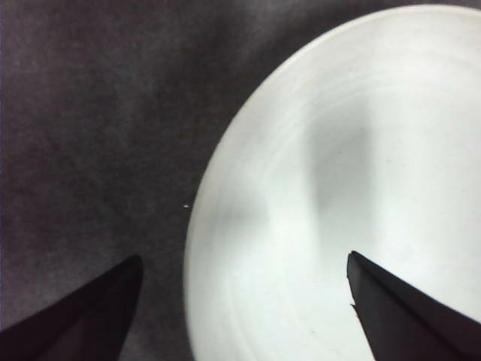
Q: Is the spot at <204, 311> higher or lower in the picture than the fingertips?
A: The spot at <204, 311> is lower in the picture.
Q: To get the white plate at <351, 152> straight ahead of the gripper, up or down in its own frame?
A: For pointing at the white plate at <351, 152>, the required vertical shift in the gripper's frame is up.
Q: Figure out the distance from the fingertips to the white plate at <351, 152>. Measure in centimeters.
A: From the end effector fingertips to the white plate at <351, 152> it is 6.8 cm.
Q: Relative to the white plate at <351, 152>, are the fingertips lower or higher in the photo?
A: The fingertips are lower in the photo.
